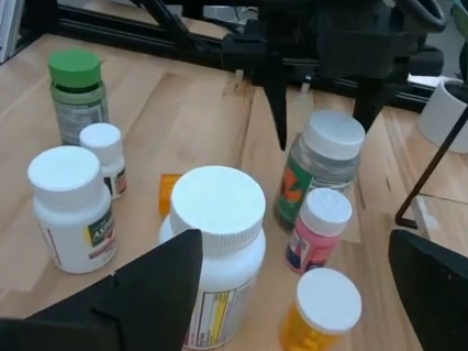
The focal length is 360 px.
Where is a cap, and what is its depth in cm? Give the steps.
Position in the image: (329, 299)
Endpoints: (329, 269), (329, 333)
Span in the image = 333 − 269 = 64 px
Real span ≈ 4.4 cm
Depth = focal length × real span / span in the image = 360 × 4.4 / 64 = 24.8 cm
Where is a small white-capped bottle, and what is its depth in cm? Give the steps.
Position in the image: (99, 136)
Endpoints: (92, 124), (125, 180)
Span in the image = √((125 − 92)² + (180 − 124)²) = 65 px
Real span ≈ 6.0 cm
Depth = focal length × real span / span in the image = 360 × 6.0 / 65 = 33.2 cm
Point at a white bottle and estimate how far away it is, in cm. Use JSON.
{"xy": [73, 196], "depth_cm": 23.1}
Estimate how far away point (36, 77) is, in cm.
45.9
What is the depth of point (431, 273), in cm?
8.4
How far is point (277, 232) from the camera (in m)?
0.354
